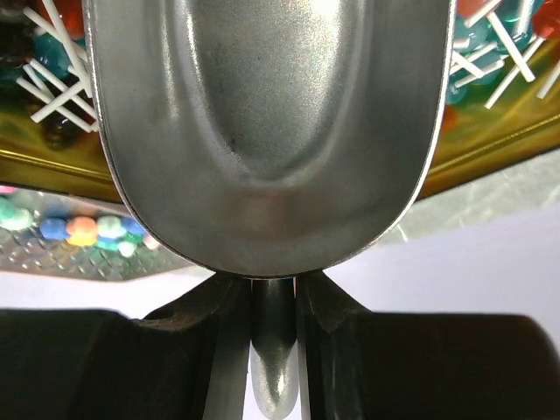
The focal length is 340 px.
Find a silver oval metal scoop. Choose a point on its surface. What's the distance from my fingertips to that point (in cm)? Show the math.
Where the fingertips would meet: at (274, 250), depth ≈ 14.9 cm
Silver oval metal scoop: at (271, 126), depth ≈ 11.2 cm
Forward = object depth − fingertip depth = 11.2 − 14.9 = -3.7 cm
Right of the fingertips ≈ 0.0 cm
Down from the fingertips ≈ -4.5 cm
Distance = √(forward² + right² + down²) = √((-3.7)² + 0.0² + (-4.5)²) = 5.8 cm
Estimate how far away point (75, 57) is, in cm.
11.6
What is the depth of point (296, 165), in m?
0.117
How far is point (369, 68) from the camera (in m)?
0.102
